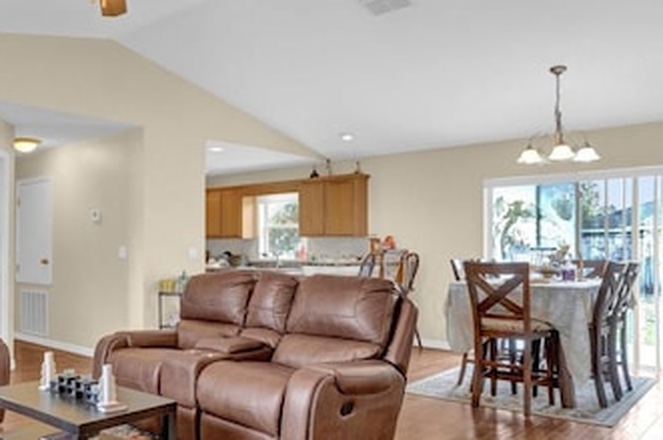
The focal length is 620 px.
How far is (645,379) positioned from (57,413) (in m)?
5.33

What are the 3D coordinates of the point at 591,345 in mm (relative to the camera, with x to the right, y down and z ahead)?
(1810, 912, 4800)

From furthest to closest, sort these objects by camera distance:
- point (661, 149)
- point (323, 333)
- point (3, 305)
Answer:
1. point (661, 149)
2. point (3, 305)
3. point (323, 333)

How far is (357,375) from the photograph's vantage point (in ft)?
9.83

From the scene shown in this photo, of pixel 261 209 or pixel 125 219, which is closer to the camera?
pixel 125 219

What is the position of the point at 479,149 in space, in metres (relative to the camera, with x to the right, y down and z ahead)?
(1.56, -0.76, 7.27)

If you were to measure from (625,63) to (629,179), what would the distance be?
1.58 m

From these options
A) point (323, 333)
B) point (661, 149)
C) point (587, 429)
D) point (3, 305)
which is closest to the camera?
point (323, 333)

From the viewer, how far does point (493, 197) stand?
285 inches

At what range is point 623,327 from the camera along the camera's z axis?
5.60 metres

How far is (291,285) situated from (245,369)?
0.87 m

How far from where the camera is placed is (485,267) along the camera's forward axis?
4.64 m

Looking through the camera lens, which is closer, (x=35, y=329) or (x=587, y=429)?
(x=587, y=429)

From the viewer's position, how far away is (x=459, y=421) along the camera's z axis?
4332 mm

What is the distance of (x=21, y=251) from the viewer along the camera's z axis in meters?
7.26

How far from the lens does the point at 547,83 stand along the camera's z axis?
576cm

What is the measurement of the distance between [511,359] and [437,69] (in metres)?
2.51

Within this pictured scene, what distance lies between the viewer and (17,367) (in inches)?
212

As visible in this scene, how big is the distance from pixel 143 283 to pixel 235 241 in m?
3.50

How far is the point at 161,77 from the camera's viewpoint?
6.02 m

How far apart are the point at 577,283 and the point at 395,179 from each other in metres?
3.10

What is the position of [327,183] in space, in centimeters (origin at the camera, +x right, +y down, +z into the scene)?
(-10, -46, 806)
